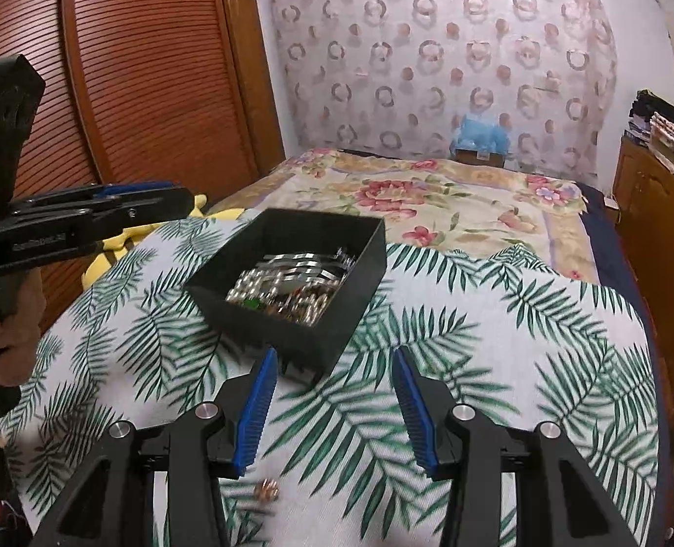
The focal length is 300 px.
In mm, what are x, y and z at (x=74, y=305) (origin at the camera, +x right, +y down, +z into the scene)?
(-400, 46, 329)

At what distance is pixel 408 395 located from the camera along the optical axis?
91mm

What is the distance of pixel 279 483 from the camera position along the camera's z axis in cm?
15.0

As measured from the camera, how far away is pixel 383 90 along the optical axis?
68.01 inches

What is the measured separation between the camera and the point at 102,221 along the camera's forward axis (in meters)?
0.105

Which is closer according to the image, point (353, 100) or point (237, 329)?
point (237, 329)

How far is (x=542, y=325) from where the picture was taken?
20.7cm

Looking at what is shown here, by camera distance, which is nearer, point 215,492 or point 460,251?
point 215,492

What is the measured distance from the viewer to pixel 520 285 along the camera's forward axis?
245 millimetres

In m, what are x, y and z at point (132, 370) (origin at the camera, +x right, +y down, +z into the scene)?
(-0.196, 0.092, 0.229)

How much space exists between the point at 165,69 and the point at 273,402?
3.900ft

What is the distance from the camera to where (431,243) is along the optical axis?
2.644 ft

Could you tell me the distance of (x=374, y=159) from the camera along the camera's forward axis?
1352mm

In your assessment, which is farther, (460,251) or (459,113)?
(459,113)

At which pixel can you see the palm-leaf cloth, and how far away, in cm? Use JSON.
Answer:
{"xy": [508, 341], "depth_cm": 20.4}

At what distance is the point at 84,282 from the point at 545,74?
230.8 cm

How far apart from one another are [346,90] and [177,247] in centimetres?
191.2

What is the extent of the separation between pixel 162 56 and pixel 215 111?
36.4 centimetres
